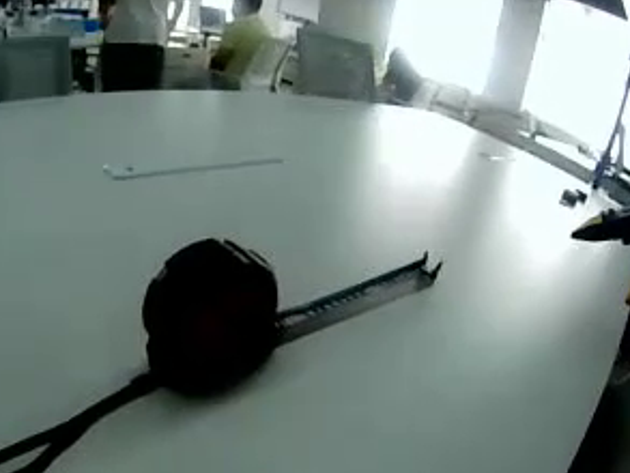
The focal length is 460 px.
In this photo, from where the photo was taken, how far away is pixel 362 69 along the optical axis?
188.3 cm

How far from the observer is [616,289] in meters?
0.574

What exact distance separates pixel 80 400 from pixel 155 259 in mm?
171

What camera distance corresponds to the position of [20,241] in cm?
36.4

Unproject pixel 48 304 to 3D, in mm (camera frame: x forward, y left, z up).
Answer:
(302, 202, -48)

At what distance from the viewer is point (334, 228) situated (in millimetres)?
516

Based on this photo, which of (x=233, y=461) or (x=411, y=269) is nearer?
(x=233, y=461)

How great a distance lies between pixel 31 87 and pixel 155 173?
2.466 feet

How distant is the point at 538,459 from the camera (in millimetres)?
269

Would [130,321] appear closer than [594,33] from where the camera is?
Yes

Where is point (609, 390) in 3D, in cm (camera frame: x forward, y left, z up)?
(37.9, -30.9, -14.4)

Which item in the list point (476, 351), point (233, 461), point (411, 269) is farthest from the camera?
point (411, 269)

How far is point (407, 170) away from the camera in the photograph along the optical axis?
793 mm

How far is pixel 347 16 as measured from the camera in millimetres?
6023

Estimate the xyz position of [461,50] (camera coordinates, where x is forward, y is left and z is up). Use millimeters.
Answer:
(5091, -1831, 2301)

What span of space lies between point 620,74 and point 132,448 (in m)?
5.186

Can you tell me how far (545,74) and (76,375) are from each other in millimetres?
5321

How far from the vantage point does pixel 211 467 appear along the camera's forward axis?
22.0 cm

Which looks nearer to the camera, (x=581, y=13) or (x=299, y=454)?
(x=299, y=454)

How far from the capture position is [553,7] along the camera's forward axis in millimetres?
4133

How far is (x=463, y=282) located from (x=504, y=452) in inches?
8.80

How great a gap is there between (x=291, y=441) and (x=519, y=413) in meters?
0.183

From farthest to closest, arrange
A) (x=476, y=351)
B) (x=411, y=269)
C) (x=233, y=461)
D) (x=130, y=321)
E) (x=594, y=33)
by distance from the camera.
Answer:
(x=594, y=33) > (x=411, y=269) > (x=476, y=351) > (x=130, y=321) > (x=233, y=461)
